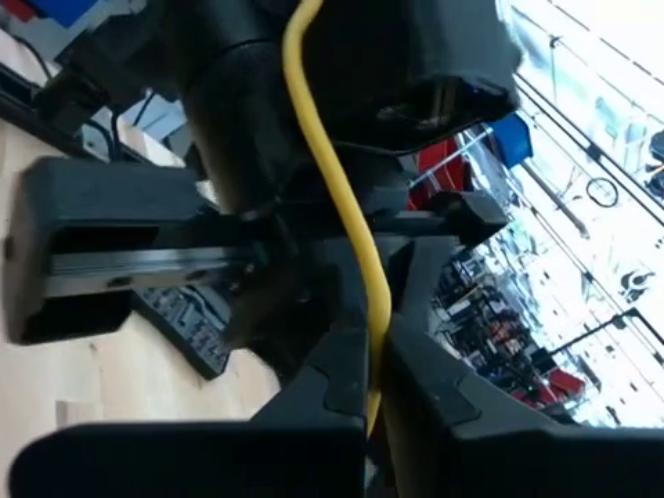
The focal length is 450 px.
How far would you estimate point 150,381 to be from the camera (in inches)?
17.82

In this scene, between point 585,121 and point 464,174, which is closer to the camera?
point 464,174

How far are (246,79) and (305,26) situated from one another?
38 mm

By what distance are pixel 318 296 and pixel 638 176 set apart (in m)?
4.290

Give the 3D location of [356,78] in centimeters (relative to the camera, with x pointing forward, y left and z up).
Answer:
(11.8, -0.6, 4.5)

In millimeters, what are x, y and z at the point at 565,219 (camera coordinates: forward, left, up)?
(4173, -2181, 278)

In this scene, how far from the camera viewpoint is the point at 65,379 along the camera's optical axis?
371 millimetres

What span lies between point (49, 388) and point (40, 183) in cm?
34.7

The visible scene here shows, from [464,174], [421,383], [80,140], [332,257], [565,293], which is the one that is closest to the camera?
[421,383]

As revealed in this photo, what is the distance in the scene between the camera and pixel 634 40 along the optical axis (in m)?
3.548

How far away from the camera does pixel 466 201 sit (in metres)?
0.187

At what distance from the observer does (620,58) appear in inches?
143.21

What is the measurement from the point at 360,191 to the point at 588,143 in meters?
4.208

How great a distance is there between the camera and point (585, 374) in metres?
4.082

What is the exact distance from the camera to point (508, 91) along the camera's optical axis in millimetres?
125

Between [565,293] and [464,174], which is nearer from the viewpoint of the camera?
[464,174]

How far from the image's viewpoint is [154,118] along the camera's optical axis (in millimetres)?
1698

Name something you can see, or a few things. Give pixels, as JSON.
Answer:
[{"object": "single yellow strand", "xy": [336, 179]}, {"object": "cord", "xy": [376, 340]}]
